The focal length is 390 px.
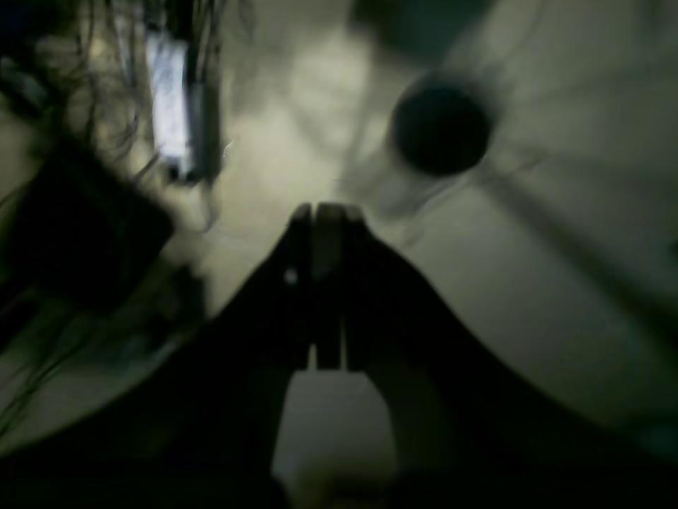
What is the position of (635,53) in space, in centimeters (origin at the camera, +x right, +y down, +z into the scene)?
(21.3, -14.5, 27.8)

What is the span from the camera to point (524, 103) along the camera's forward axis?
297 mm

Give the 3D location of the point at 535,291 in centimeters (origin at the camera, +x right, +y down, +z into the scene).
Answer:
(18.2, 3.4, 35.9)

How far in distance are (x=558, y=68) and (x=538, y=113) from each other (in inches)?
1.29

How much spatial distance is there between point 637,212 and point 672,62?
11.3 cm

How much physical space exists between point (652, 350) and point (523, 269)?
0.16 m

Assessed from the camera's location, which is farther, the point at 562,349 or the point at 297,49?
the point at 562,349

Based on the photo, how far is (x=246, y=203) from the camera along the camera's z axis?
35.2cm

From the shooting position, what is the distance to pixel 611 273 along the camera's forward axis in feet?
1.15

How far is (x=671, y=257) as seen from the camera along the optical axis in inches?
13.42

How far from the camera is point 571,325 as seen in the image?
37.1 cm

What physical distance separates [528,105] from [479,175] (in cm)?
6.1

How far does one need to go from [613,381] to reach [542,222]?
0.20 meters

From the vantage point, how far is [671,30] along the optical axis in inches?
10.62

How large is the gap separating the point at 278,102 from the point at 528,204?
0.735 feet

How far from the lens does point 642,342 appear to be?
37.4 cm

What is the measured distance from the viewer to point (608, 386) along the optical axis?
393 mm

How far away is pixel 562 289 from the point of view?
1.172ft

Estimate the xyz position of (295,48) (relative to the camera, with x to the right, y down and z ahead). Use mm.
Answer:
(-33, -157, 296)
